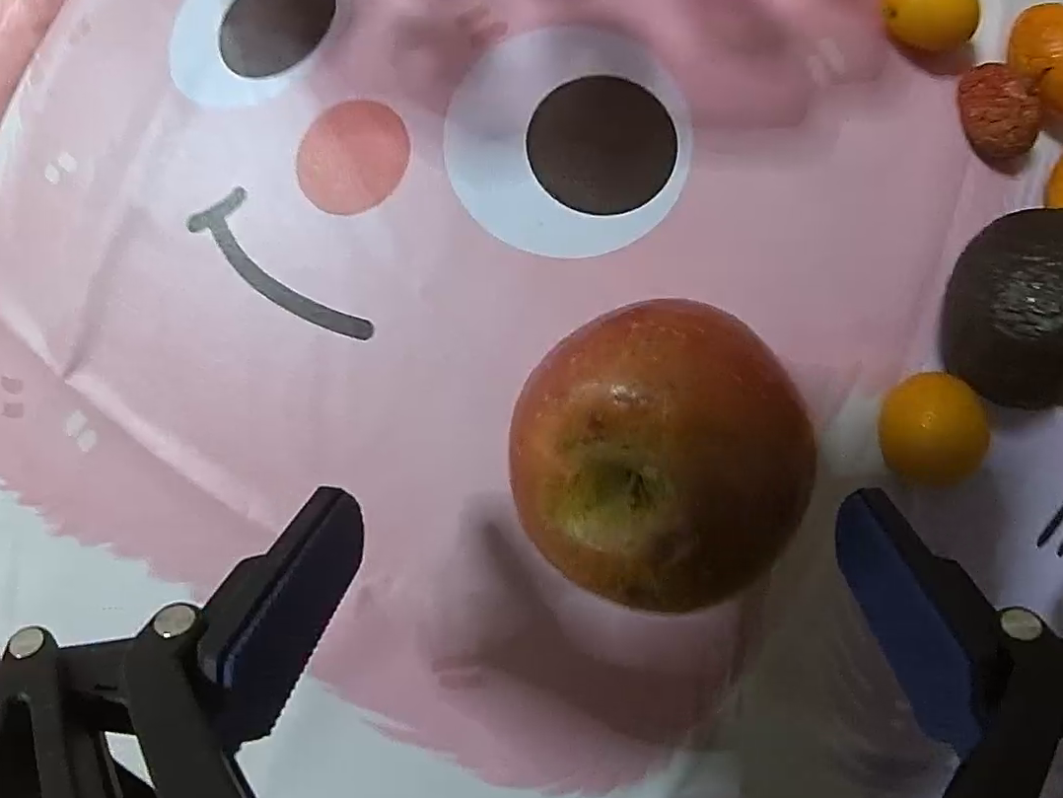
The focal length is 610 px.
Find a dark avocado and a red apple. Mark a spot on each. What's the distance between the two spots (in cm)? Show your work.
Dark avocado: pixel (1043, 288), depth ≈ 12.4 cm
Red apple: pixel (660, 431), depth ≈ 10.7 cm
Gap across the image ≈ 10.6 cm
Depth gap = 12.4 − 10.7 = 1.7 cm
Total distance = √(gap across the image² + depth gap²) = √(10.6² + 1.7²) = 10.7 cm
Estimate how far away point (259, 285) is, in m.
0.15
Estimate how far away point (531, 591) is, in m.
0.16
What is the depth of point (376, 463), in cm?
15.5
